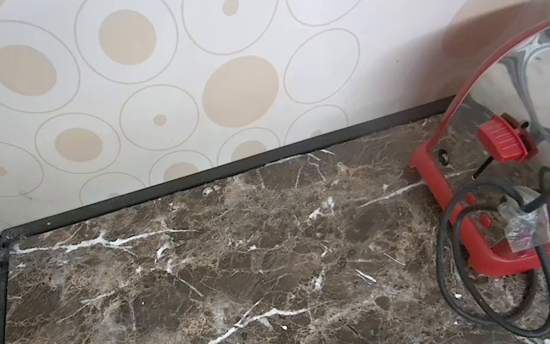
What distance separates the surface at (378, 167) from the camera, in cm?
52.8 centimeters
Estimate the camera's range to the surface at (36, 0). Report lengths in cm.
31.4 centimeters
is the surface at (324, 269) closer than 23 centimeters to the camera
no
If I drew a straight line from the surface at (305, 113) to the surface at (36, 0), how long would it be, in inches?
14.1 inches
